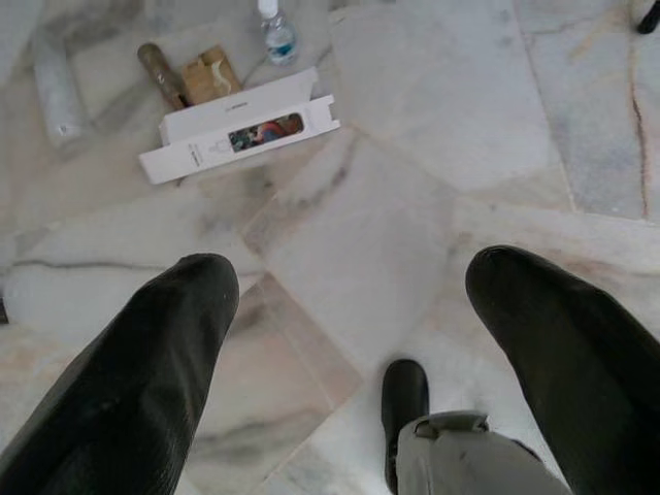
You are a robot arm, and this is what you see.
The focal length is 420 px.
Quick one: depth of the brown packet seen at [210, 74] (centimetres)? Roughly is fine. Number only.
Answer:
75
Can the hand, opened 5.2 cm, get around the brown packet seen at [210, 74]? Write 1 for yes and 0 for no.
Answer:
0
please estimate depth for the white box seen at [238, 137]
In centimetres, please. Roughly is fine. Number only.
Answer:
71
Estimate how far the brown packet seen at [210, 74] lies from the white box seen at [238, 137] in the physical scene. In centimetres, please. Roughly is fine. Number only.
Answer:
14
